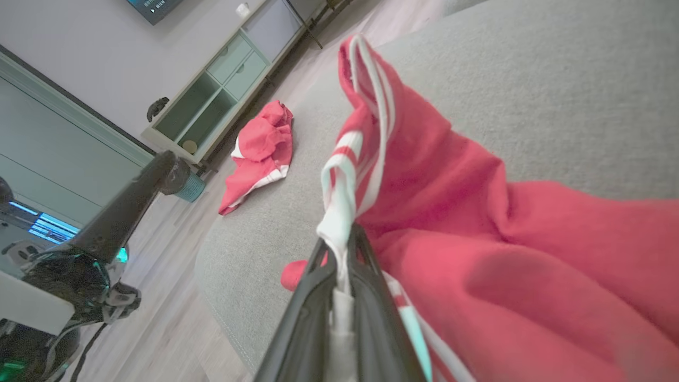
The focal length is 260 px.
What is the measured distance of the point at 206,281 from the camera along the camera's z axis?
1.219 feet

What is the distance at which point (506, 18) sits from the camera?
0.769 ft

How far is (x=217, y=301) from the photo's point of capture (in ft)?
1.08

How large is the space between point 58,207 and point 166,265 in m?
1.01

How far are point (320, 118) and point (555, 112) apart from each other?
279 millimetres

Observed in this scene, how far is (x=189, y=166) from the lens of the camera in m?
1.82

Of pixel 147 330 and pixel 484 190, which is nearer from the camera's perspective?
pixel 484 190

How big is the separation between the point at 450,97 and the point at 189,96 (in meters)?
2.08

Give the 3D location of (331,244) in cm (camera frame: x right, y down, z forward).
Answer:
(-0.3, 1.1, 8.7)

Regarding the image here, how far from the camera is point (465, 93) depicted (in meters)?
0.21

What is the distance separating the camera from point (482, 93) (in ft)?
0.64

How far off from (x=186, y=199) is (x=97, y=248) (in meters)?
1.89

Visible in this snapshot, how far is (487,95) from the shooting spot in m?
0.19

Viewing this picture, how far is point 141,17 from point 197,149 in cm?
99.7

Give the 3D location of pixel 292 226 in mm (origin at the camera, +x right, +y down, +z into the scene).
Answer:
(-50, 15, 272)

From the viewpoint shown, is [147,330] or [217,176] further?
[217,176]

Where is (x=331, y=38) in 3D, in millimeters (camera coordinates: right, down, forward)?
(-63, -1368, 2030)

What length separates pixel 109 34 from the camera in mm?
1658

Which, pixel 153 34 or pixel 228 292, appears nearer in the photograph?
pixel 228 292

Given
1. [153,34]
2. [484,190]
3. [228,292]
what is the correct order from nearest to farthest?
[484,190] → [228,292] → [153,34]

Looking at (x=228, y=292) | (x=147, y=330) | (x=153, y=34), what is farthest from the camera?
(x=153, y=34)

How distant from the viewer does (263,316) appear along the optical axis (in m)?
0.24

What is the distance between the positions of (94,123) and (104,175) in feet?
1.22
